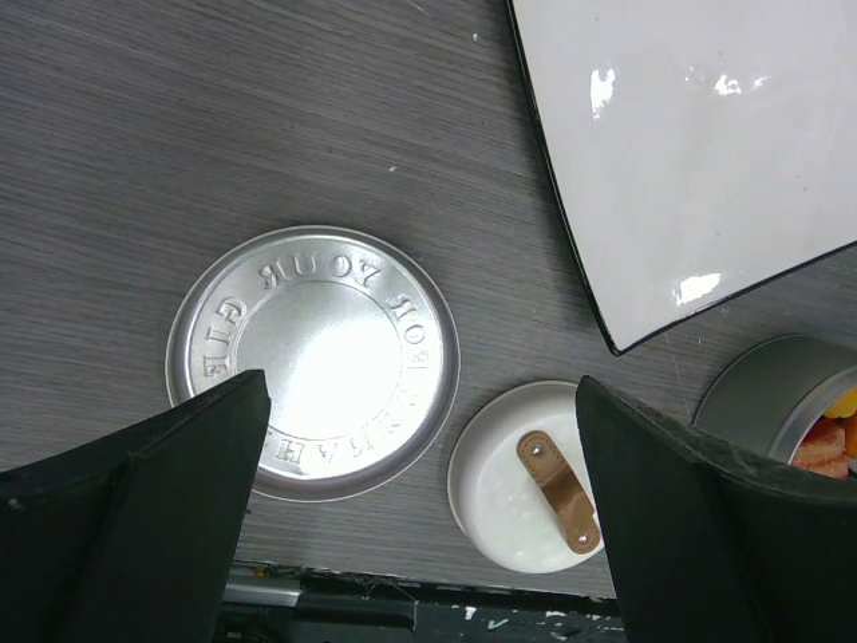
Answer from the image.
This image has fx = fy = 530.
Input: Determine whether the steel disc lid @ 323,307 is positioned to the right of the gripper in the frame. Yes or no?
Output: no
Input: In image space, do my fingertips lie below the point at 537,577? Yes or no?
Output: no
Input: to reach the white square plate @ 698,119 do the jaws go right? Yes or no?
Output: yes
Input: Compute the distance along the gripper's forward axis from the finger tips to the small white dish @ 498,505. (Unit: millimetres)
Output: 19 mm
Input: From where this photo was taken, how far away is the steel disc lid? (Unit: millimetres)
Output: 257 mm
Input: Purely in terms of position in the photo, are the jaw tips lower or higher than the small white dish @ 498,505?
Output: higher
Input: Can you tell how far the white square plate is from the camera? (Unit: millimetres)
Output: 267 mm
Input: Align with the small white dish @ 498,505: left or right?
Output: right
